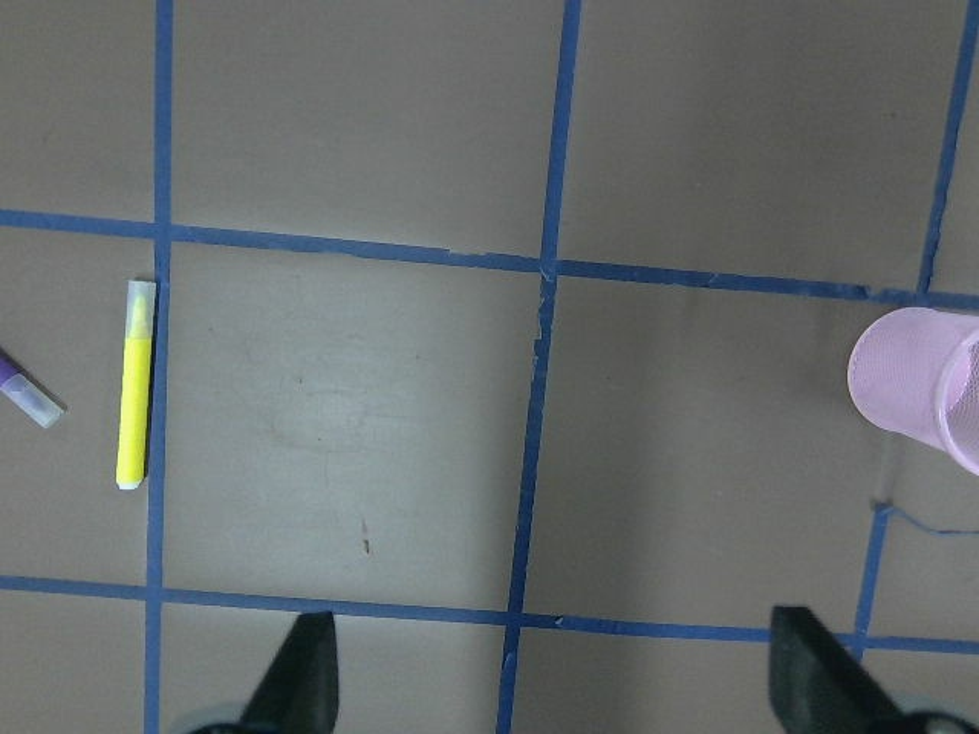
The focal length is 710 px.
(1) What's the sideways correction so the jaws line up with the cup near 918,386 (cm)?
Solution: right: 22 centimetres
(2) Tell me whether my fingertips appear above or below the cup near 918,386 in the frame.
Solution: below
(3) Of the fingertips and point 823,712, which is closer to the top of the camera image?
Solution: the fingertips
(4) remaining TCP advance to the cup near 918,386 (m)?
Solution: around 0.23 metres
